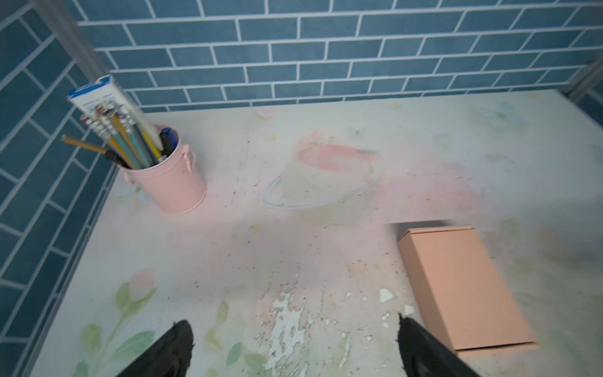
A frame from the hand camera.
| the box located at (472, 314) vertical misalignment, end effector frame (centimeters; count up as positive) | -15.3 |
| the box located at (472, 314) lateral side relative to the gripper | right |
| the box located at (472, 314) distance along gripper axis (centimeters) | 11.6 |
